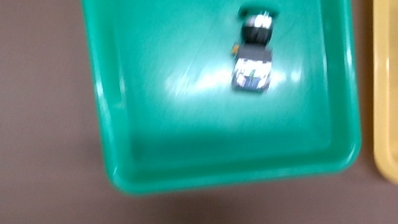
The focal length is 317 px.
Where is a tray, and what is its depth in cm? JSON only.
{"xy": [134, 160], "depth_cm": 33.2}
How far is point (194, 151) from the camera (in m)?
0.33
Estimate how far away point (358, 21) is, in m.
0.32
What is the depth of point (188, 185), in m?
0.31
